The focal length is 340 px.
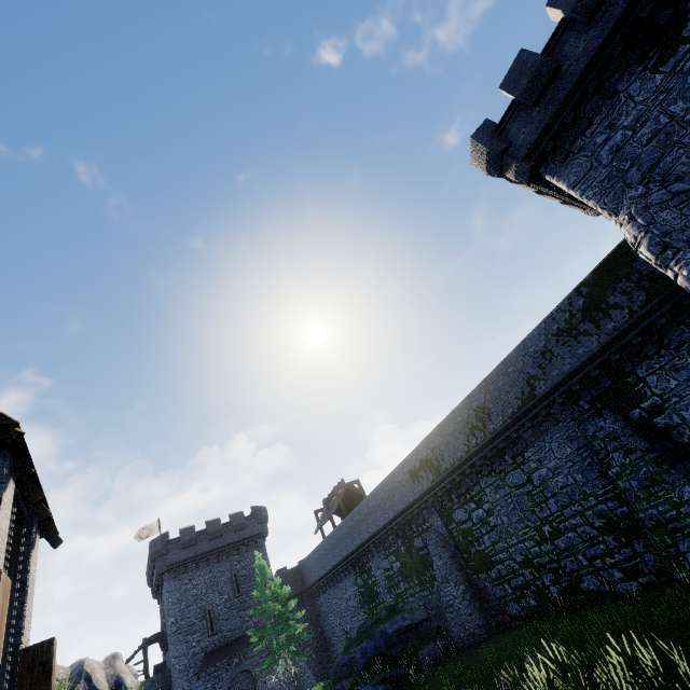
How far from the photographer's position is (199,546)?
35.2 meters

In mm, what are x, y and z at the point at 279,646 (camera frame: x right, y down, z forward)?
(-4812, 22232, 25453)

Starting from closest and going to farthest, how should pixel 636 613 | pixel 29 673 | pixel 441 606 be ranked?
1. pixel 29 673
2. pixel 636 613
3. pixel 441 606

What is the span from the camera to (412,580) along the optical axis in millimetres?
24859

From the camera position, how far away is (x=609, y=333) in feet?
46.1

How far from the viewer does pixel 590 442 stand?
49.9 feet

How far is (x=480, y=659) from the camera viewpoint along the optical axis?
51.4 ft

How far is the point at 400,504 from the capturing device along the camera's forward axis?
24.9 m

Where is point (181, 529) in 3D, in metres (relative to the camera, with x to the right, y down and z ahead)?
(-16.60, 18.79, 35.06)

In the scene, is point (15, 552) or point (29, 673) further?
point (15, 552)

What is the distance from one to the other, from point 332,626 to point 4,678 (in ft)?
113

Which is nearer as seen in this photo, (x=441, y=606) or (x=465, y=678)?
(x=465, y=678)

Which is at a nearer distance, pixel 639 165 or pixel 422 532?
pixel 639 165

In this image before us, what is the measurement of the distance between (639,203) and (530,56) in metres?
6.95

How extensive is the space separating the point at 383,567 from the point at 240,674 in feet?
75.7

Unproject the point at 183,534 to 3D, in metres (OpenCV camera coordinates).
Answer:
(-16.29, 19.13, 34.88)

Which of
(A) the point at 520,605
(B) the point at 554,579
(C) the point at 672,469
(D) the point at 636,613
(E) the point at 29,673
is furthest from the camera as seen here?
(A) the point at 520,605

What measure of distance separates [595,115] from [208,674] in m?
44.9

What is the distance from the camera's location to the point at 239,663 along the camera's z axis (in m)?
30.6

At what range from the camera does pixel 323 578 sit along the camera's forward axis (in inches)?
1382

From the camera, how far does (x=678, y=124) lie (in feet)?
33.7

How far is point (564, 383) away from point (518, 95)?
12.0m

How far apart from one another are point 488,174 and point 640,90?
209 inches
